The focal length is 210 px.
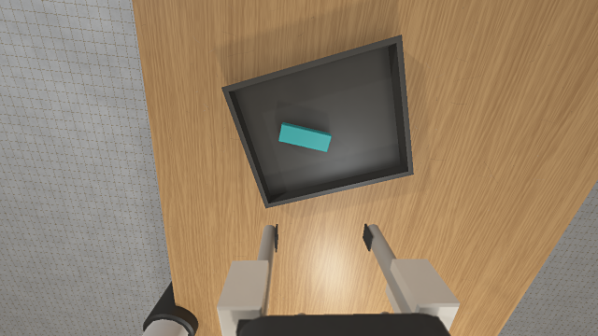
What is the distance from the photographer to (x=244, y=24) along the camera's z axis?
231mm

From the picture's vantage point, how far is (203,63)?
244 mm

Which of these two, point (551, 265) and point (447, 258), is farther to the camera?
point (551, 265)

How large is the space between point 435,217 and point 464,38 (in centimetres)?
22.9

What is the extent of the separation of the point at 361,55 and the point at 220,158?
0.210m

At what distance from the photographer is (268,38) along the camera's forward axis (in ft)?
0.771

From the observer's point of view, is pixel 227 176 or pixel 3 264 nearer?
pixel 227 176

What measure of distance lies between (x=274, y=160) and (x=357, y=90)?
13.3 cm

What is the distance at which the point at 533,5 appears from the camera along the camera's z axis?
0.729 feet

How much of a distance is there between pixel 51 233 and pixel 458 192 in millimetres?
1678

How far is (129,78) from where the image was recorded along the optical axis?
2.680 ft

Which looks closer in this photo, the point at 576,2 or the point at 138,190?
the point at 576,2

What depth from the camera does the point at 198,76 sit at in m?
0.249

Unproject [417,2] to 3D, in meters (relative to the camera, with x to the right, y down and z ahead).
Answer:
(0.123, -0.172, 0.222)

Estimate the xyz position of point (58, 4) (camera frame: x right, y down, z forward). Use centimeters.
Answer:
(-82.6, -56.3, 73.6)

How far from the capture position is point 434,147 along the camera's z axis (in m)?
0.276

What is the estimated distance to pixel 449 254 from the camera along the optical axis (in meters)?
0.336
